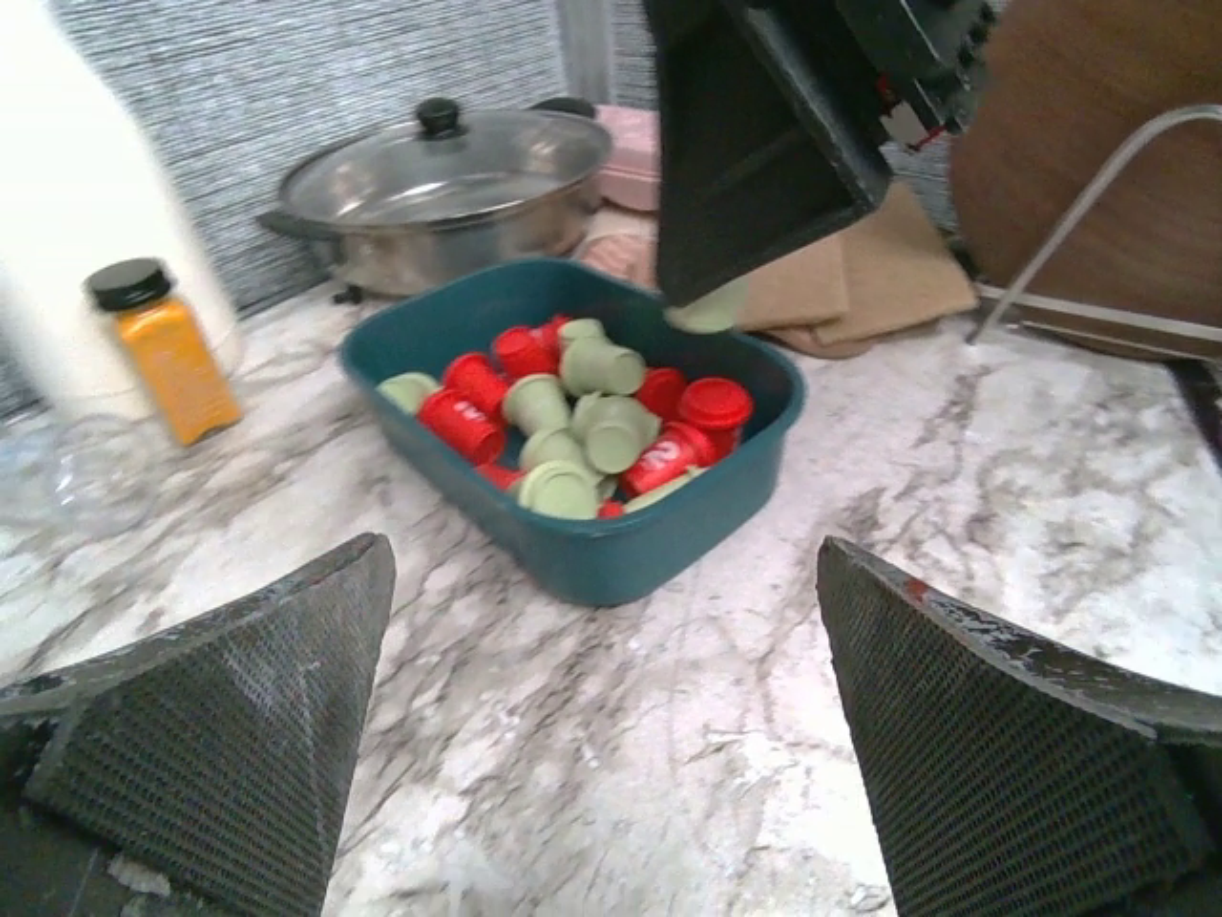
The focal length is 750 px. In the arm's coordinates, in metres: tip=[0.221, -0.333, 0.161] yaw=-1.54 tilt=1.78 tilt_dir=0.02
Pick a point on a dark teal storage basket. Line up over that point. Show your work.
Dark teal storage basket: at (604, 562)
Spot straight below the gripper: (628, 887)
Gap right in the image ≈ -0.006 m
Gap up in the image ≈ 0.108 m
Image right, in the arm's axes = (cos(yaw), sin(yaw)) = (cos(-1.54), sin(-1.54)) = (0.031, -1.000)
Image up, in the arm's axes = (-sin(yaw), cos(yaw)) = (1.000, 0.031)
Move = gap right × image right + gap up × image up = -0.006 × (0.031, -1.000) + 0.108 × (1.000, 0.031) = (0.108, 0.009) m
New position = tip + move = (0.221, -0.333) + (0.108, 0.009) = (0.329, -0.324) m
Distance to move = √(0.108² + 0.009²) = 0.108 m
Lined up to begin with (within 0.02 m)? 0.108 ≥ 0.02, so no
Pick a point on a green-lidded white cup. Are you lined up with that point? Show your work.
Green-lidded white cup: at (537, 405)
Spot straight below the gripper: (628, 887)
Gap right in the image ≈ -0.045 m
Gap up in the image ≈ 0.237 m
Image right, in the arm's axes = (cos(yaw), sin(yaw)) = (cos(-1.54), sin(-1.54)) = (0.031, -1.000)
Image up, in the arm's axes = (-sin(yaw), cos(yaw)) = (1.000, 0.031)
Move = gap right × image right + gap up × image up = -0.045 × (0.031, -1.000) + 0.237 × (1.000, 0.031) = (0.236, 0.052) m
New position = tip + move = (0.221, -0.333) + (0.236, 0.052) = (0.457, -0.281) m
Distance to move = √(0.236² + 0.052²) = 0.242 m
Lined up (within 0.02 m)? 0.242 ≥ 0.02, so no
